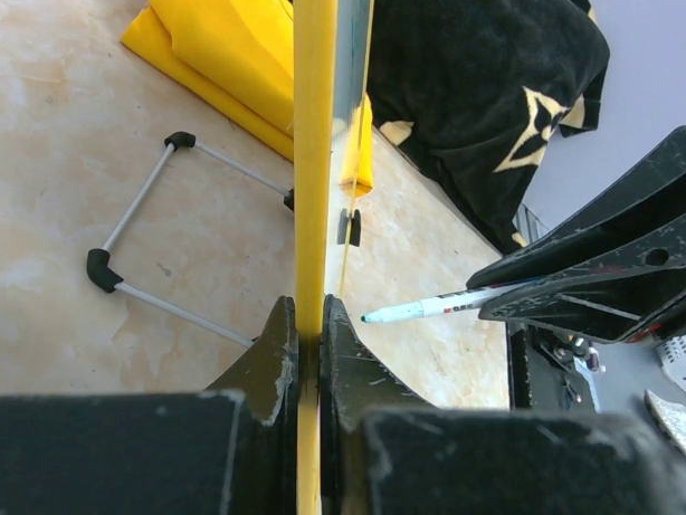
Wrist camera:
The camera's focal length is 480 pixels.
how much further forward from fingertips to the marker at (465, 299) about 5.4 cm
Which way must you shift to be aligned with the marker at (465, 299): left or right? right
